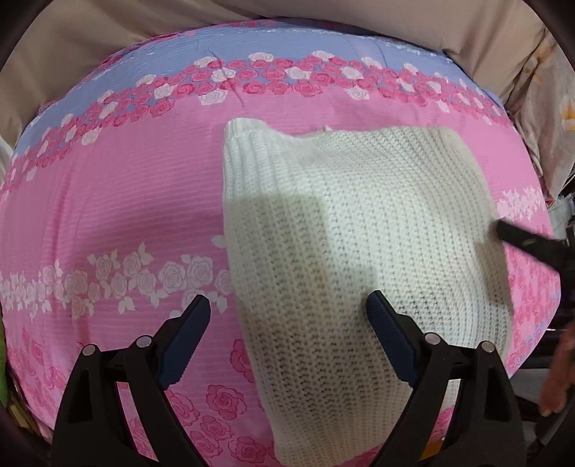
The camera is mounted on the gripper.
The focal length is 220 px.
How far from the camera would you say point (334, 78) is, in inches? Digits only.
10.2
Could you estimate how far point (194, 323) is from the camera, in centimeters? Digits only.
9.2
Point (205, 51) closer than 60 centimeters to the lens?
yes
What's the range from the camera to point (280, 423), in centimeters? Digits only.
9.3
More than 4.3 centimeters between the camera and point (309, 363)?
yes
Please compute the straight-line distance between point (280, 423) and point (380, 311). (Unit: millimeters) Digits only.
88
